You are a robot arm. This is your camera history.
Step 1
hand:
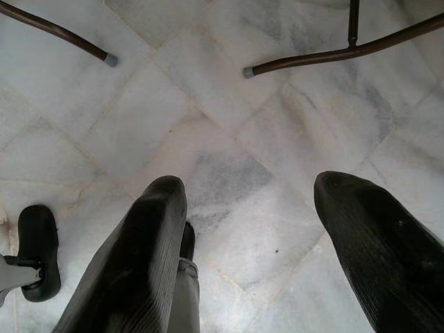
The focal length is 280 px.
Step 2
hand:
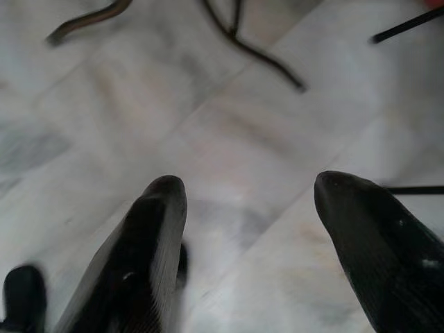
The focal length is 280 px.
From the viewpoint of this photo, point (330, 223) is 0.09 m away.
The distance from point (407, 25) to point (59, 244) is 1.03 m.
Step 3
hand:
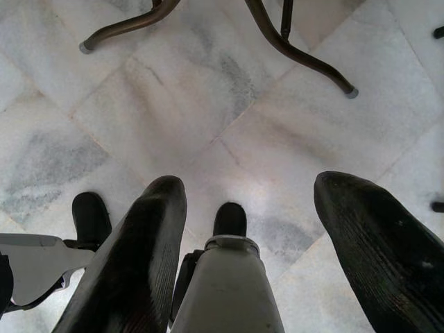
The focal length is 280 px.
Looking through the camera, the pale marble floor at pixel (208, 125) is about 0.65 m away.
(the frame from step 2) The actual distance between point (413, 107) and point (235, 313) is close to 0.76 m.
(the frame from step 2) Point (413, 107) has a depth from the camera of 0.83 m.
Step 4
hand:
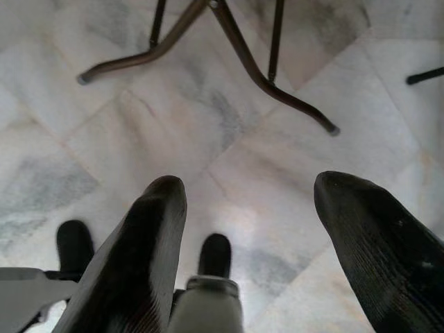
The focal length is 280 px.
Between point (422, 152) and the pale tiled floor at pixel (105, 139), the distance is 0.80 m.
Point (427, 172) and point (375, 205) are 0.81 m apart.
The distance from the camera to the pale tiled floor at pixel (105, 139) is 0.66 m.
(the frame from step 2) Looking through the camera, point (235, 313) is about 0.61 m away.
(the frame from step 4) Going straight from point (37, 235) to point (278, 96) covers 0.60 m.
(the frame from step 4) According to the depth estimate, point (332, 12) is 0.78 m from the camera.
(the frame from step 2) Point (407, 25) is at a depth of 0.75 m.
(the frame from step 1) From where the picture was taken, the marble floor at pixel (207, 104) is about 0.67 m away.
